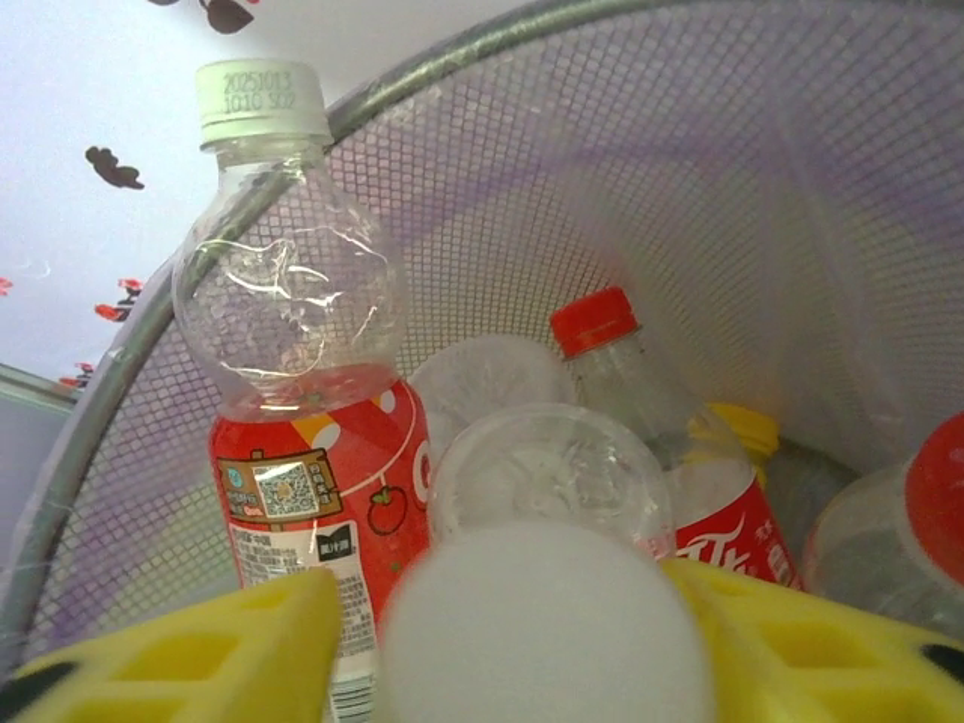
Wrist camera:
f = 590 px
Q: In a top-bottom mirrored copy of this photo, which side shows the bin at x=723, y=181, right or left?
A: Right.
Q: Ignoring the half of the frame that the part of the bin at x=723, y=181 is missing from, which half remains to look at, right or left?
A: Right.
